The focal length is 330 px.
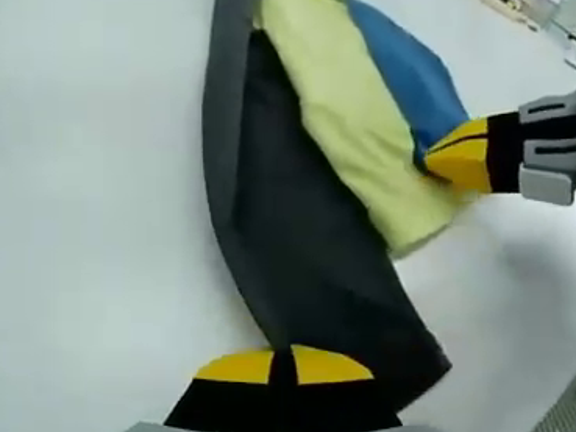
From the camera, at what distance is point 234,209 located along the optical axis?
0.15 m

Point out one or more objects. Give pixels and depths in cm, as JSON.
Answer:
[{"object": "soft cloth garment", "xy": [319, 123], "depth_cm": 19.1}, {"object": "big white round table", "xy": [13, 217], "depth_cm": 13.1}]

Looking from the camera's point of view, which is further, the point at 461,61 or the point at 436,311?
the point at 461,61

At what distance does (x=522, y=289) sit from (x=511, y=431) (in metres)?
0.09

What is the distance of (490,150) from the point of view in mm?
158

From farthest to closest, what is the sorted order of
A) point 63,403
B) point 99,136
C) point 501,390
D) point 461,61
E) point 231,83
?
point 461,61 > point 231,83 > point 99,136 > point 501,390 > point 63,403

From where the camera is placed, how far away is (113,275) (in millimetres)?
130

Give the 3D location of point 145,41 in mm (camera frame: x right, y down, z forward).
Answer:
(-127, -154, 246)

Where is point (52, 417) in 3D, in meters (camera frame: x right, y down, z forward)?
(-0.092, 0.081, 0.088)

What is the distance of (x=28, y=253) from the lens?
124 mm

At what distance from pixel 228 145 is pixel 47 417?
0.16 meters

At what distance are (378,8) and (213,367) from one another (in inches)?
20.40

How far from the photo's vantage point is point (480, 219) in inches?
7.61

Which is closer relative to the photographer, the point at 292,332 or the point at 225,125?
the point at 292,332

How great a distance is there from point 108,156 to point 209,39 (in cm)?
15.2

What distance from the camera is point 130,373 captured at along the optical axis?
108mm

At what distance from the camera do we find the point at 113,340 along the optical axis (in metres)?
0.11

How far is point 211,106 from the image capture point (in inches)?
7.38
